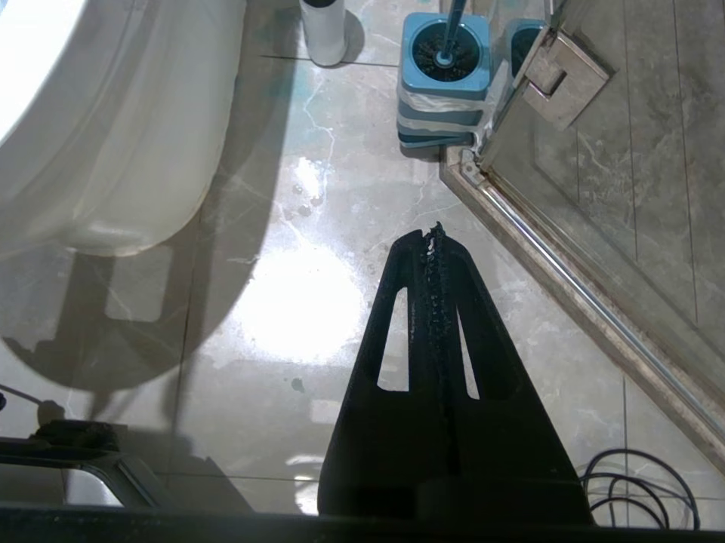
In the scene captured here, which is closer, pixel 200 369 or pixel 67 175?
pixel 67 175

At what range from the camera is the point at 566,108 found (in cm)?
44.3

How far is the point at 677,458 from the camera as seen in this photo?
1.993 feet

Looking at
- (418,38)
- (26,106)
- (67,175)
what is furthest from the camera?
(418,38)

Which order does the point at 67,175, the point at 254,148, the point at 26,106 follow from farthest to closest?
the point at 254,148
the point at 67,175
the point at 26,106

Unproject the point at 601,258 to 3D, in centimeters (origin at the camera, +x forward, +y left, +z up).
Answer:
(56.4, -28.1, 1.5)

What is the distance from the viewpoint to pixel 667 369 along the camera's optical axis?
59.6 cm

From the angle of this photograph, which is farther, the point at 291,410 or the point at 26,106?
the point at 291,410

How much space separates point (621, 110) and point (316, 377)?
1.496 ft

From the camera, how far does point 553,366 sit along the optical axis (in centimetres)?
63.8

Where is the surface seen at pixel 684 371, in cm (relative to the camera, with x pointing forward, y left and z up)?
(59.3, -40.2, -12.5)

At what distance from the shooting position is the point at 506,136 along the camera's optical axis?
0.547 metres

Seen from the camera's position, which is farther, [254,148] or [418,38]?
[254,148]

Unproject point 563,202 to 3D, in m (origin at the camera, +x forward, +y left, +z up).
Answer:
(0.544, -0.227, 0.077)

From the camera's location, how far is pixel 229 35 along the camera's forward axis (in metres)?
0.704

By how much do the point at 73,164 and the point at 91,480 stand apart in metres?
0.237

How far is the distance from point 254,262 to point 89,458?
324 millimetres

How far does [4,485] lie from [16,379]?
309 millimetres

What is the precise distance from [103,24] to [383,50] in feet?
1.723

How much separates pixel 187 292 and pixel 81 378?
0.557ft

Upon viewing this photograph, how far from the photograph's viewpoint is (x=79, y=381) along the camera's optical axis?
0.640 metres

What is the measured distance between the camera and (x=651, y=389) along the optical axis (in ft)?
2.006

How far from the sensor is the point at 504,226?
65.2 cm
